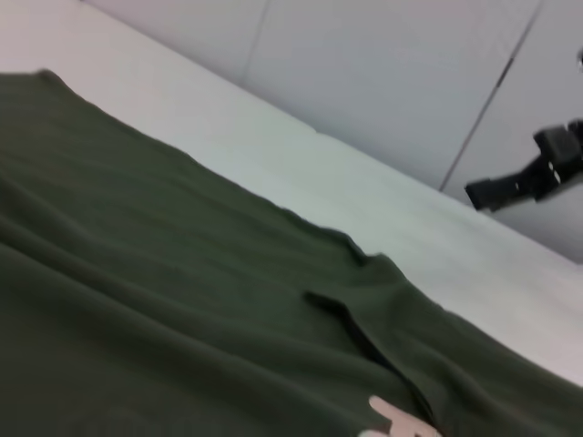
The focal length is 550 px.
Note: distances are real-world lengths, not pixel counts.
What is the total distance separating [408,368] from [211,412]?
126mm

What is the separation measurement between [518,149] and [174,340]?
64.4cm

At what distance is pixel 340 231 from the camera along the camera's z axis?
1.599ft

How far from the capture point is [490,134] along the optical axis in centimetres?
77.5

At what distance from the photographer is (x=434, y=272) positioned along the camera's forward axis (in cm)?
50.7

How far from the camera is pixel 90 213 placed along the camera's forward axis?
1.185 ft

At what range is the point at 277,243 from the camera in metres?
0.41

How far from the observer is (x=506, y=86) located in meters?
0.76

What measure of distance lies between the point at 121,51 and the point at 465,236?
552mm

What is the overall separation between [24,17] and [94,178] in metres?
0.50

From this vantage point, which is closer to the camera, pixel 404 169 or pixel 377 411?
pixel 377 411

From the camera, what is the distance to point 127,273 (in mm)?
313

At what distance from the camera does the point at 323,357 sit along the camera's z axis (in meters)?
0.29

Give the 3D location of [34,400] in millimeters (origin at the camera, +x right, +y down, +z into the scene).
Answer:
(-97, 69, 216)

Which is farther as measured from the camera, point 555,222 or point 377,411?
point 555,222

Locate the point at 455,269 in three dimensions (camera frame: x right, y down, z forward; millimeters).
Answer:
(163, 45, 534)

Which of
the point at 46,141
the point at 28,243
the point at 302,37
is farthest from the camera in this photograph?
the point at 302,37

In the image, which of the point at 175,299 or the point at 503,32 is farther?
the point at 503,32

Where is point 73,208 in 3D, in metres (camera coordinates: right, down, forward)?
(-0.136, -0.009, 0.357)

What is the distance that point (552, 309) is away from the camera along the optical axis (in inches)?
21.01

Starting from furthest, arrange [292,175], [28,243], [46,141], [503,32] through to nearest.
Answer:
[503,32] > [292,175] > [46,141] > [28,243]

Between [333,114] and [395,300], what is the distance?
54.2 centimetres

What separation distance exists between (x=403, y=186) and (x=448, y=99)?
0.16 m
